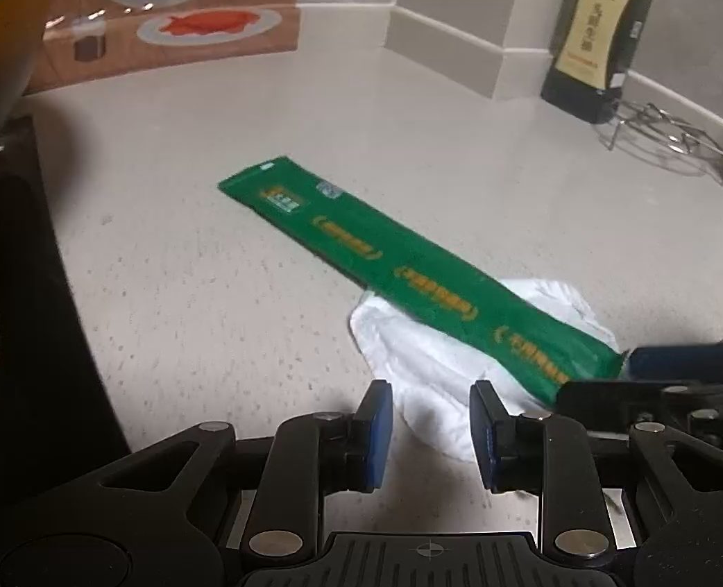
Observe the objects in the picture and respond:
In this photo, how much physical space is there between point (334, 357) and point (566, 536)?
0.544 feet

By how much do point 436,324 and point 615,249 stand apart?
0.574 ft

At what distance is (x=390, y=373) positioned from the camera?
0.719 ft

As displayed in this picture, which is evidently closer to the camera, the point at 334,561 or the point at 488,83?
the point at 334,561

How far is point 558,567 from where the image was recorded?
0.06m

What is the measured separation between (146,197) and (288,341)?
147 mm

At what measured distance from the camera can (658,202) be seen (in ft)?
1.29

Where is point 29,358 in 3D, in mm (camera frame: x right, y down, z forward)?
(-142, 29, 186)

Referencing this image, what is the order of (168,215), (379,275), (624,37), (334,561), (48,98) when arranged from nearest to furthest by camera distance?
(334,561), (379,275), (168,215), (48,98), (624,37)

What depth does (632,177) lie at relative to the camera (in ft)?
1.39

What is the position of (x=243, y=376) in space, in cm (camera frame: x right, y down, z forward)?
(-4.9, 3.4, 20.8)

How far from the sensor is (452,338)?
0.23m

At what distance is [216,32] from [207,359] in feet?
1.36

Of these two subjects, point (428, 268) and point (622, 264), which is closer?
point (428, 268)

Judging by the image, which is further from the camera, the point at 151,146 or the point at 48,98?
the point at 48,98

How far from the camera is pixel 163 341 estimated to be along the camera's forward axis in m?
0.22

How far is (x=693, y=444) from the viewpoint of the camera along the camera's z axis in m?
0.08

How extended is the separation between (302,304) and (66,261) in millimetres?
132

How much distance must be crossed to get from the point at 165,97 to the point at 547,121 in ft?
1.25

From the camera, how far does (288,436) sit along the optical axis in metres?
0.09

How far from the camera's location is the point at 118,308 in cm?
22.7

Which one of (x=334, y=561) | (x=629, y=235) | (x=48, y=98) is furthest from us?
(x=48, y=98)

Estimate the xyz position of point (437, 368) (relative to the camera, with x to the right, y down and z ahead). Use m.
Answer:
(0.032, 0.032, 0.217)
